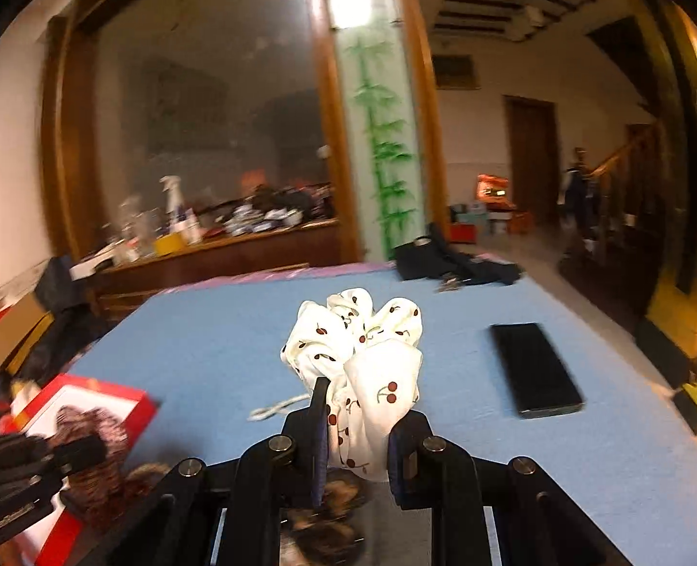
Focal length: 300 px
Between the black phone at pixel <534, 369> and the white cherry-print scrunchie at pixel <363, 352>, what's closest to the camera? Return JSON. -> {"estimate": "white cherry-print scrunchie"}
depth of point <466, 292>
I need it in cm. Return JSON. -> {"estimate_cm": 48.5}
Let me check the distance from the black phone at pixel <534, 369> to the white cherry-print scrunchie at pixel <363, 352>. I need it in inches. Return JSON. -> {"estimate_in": 10.2}
